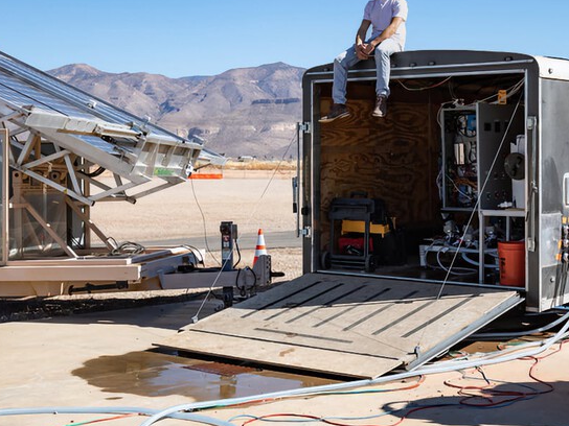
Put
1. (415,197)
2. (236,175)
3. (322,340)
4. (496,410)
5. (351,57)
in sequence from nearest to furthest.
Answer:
(496,410) < (322,340) < (351,57) < (415,197) < (236,175)

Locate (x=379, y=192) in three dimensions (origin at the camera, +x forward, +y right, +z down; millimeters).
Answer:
(12089, 1222, -264)

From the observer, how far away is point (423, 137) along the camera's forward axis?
41.3 feet

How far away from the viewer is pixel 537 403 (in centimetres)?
704

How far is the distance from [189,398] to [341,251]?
14.4 ft

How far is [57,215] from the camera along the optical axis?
11.9 m

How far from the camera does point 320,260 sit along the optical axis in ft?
36.8

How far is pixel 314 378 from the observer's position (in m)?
8.02

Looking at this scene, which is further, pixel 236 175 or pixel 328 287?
pixel 236 175

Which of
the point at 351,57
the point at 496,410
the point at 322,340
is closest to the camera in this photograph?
the point at 496,410

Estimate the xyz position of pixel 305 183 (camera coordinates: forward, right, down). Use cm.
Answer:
(1105, 25, -35)

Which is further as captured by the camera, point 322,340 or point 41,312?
point 41,312

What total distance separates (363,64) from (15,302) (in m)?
5.96

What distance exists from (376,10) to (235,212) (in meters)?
20.7

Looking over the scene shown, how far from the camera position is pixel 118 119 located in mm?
12058

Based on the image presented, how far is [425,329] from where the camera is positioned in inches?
339

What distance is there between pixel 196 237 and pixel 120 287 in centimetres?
1073

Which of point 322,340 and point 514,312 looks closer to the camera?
point 322,340

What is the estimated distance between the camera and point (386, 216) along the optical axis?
447 inches

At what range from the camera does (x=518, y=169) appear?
974cm

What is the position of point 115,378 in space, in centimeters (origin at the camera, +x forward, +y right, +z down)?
(811, -144, 141)

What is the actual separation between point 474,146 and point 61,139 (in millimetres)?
4886

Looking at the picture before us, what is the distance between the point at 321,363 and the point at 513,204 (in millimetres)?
3240
